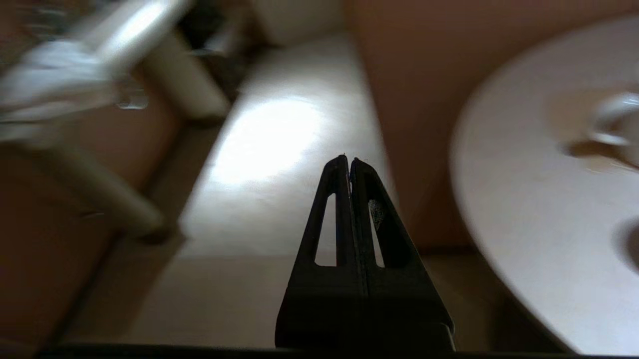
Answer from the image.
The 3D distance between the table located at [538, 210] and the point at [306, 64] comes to 2.19 m.
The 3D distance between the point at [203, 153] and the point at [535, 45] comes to 1.84 m.
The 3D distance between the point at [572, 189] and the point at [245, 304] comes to 1.19 m.
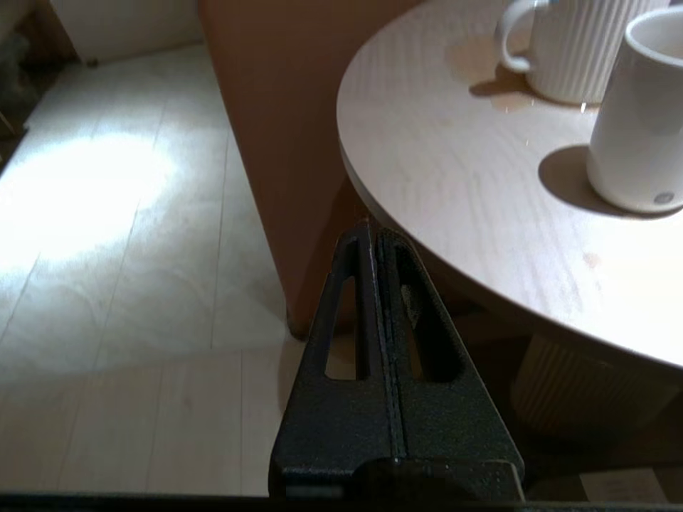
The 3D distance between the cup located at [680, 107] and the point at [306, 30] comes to 0.52 m.
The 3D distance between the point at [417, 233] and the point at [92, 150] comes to 1.90 m.
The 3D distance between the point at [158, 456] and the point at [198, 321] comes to 0.36 m.
